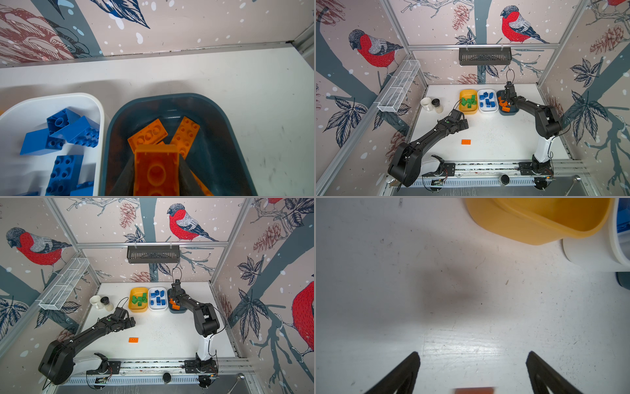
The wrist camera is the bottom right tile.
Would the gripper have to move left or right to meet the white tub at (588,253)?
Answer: The white tub at (588,253)? right.
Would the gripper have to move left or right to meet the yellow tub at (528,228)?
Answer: The yellow tub at (528,228)? right.
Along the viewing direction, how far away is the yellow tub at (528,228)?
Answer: It's roughly 11.5 cm from the lens.
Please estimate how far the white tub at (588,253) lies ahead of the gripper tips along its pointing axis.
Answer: 10.1 cm from the fingertips.
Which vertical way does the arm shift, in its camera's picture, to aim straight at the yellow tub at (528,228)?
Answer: Up, in the camera frame.
